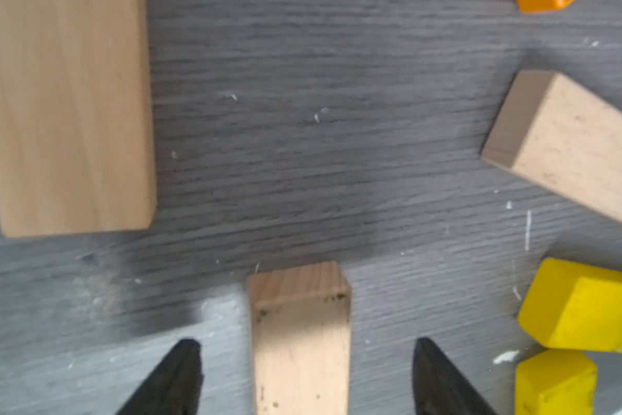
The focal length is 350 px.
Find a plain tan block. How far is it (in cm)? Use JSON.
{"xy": [300, 300], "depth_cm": 9.3}
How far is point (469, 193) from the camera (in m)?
0.120
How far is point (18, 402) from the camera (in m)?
0.097
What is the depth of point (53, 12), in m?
0.063
